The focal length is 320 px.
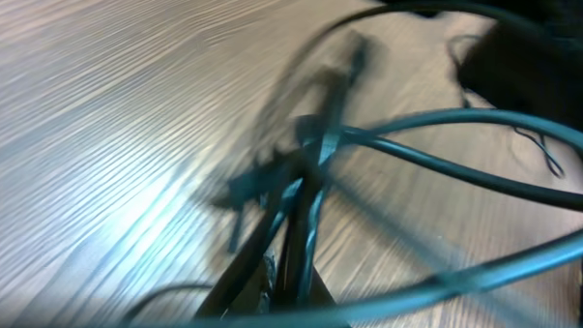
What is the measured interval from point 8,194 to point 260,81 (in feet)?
0.803

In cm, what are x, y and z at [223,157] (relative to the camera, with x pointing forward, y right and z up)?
(30.1, -6.5, 0.7)

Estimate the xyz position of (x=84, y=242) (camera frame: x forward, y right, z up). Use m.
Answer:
(0.228, -0.152, -0.058)

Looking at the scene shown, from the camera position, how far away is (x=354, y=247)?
319 mm

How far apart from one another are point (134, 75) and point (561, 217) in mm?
632

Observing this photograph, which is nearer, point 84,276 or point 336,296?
point 84,276

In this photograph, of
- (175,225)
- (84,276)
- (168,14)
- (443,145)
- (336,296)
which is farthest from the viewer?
(443,145)

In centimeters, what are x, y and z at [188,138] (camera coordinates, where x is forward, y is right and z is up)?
(29.4, -9.7, 2.4)

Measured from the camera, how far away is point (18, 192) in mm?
225

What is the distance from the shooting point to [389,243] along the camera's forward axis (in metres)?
0.338

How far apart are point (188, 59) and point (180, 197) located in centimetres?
15.3

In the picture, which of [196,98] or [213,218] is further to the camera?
[196,98]

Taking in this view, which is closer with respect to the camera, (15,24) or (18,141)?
(18,141)

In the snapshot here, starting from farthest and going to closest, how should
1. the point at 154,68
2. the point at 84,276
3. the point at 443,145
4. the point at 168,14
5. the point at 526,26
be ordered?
the point at 443,145 > the point at 168,14 > the point at 154,68 > the point at 84,276 > the point at 526,26

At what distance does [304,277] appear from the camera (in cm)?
7.8

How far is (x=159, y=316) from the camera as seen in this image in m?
0.228

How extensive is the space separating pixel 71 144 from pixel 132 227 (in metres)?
0.085

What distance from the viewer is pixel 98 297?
21.8 cm

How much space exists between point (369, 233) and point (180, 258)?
7.53 inches

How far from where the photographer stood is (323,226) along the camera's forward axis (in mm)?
313

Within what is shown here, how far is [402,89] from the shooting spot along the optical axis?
18.10 inches

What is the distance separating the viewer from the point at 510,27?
10.3 centimetres

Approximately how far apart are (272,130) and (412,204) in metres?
0.190
